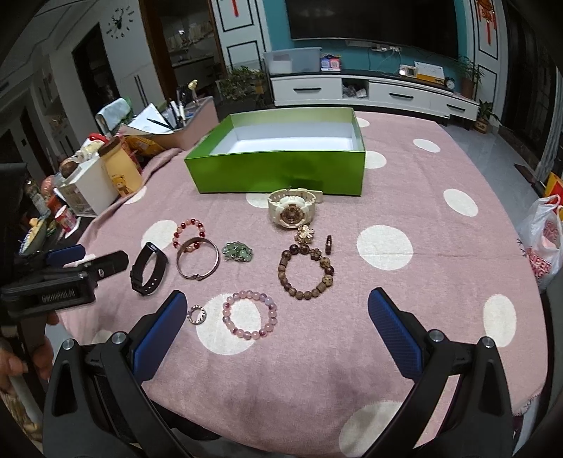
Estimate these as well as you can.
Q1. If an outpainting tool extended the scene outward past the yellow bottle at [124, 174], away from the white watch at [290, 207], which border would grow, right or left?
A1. left

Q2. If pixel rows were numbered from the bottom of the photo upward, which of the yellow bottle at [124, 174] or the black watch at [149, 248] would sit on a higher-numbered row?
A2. the yellow bottle

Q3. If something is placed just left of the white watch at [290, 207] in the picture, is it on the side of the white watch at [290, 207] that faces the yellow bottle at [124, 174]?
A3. yes

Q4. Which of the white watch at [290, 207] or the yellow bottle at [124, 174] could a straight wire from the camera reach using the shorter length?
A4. the white watch

